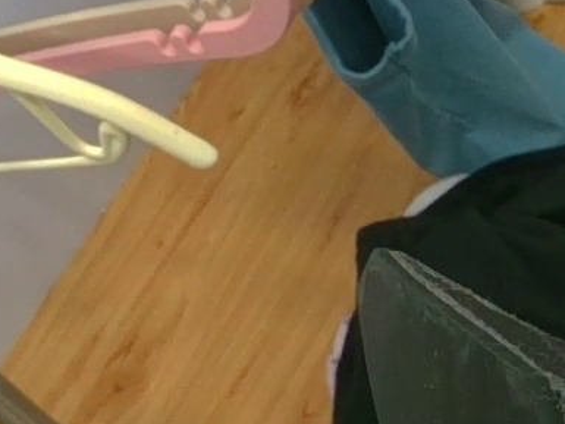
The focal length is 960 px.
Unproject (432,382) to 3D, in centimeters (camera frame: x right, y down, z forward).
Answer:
(1.8, 2.1, 12.5)

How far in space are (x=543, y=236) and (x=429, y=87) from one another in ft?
0.465

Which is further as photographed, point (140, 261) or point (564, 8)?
point (140, 261)

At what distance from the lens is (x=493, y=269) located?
1.639ft

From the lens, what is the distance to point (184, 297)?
0.820m

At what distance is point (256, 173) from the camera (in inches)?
34.08

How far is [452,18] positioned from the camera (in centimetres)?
57.9

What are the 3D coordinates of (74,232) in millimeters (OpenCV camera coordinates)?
(-206, 21, 923)

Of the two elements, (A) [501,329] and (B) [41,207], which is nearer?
(A) [501,329]

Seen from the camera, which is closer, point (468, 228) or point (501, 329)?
point (501, 329)

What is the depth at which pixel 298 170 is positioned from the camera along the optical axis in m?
0.840

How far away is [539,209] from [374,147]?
307 millimetres

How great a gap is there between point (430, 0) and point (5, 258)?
19.18 inches

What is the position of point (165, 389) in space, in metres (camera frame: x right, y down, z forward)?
(-0.097, 0.142, 0.772)

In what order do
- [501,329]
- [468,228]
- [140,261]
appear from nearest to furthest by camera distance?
1. [501,329]
2. [468,228]
3. [140,261]

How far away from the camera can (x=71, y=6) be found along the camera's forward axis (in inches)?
34.26

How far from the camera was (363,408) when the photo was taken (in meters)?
0.504

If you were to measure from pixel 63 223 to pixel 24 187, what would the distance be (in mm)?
62

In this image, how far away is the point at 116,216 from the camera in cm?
92.8

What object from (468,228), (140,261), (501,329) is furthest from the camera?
(140,261)

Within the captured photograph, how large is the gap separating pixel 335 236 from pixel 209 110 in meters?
0.241

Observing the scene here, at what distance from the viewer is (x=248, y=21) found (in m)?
0.365

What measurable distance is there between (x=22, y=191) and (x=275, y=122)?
24.4cm
